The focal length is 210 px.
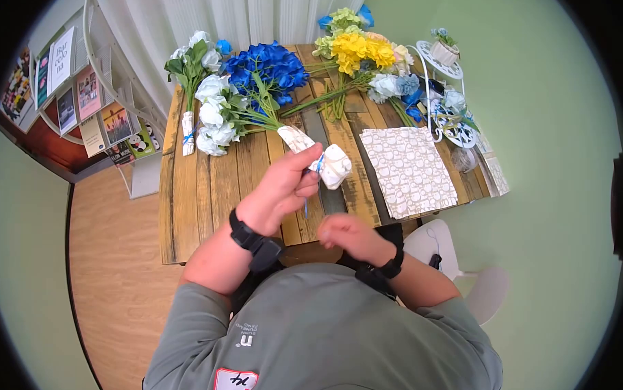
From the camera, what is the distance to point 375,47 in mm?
491

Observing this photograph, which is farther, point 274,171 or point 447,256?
point 447,256

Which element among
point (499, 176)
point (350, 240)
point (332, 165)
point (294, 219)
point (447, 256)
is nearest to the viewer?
point (332, 165)

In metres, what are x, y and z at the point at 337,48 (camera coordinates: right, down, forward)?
(0.085, -0.475, 0.559)

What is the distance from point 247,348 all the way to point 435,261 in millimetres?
878

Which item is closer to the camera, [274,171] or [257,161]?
[274,171]

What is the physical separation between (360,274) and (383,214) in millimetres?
198

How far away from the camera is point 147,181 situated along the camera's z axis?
1169 millimetres

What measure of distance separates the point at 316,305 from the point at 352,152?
1.357 ft

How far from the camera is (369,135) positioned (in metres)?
0.596

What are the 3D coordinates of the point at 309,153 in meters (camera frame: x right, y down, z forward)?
(-0.004, -0.064, 0.326)

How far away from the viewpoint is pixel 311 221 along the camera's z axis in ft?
1.640

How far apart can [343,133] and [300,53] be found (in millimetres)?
443

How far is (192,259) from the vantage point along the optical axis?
0.321 metres

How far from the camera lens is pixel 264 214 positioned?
328 mm

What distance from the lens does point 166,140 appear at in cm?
52.9

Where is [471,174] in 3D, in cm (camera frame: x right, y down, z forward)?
(58.4, -8.4, 60.5)

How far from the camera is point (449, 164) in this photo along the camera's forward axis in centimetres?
61.1

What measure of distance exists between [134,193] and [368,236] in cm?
155.5

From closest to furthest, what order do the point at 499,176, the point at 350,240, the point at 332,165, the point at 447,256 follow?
1. the point at 332,165
2. the point at 350,240
3. the point at 499,176
4. the point at 447,256

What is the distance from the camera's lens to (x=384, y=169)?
22.22 inches

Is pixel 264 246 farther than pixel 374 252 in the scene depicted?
No

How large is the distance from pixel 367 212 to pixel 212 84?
0.496 metres
